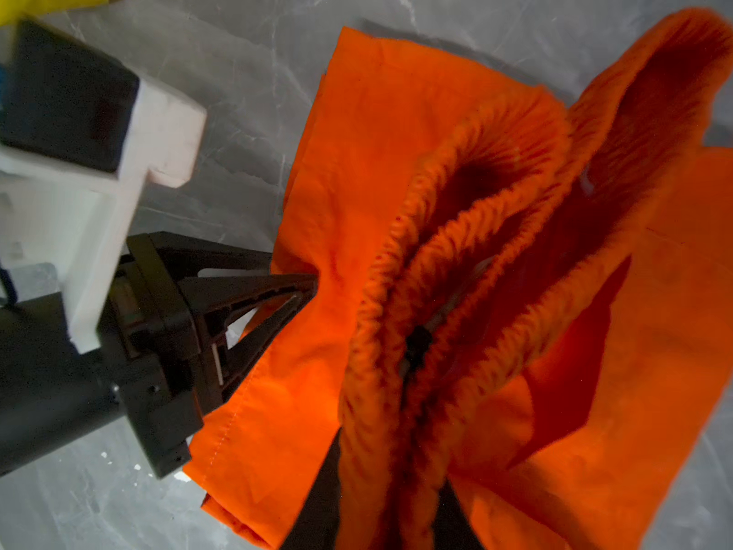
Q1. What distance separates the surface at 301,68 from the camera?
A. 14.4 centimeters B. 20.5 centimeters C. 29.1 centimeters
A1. B

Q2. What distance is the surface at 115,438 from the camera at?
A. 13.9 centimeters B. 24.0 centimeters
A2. B

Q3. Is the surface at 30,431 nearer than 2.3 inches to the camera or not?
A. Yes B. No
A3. B

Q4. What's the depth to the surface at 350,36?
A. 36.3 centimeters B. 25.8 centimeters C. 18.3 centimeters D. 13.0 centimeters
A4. C

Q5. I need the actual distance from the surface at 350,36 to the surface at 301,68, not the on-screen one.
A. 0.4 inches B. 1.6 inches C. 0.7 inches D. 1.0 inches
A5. B

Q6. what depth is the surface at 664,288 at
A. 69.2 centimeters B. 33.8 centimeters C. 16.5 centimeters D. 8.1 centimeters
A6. C

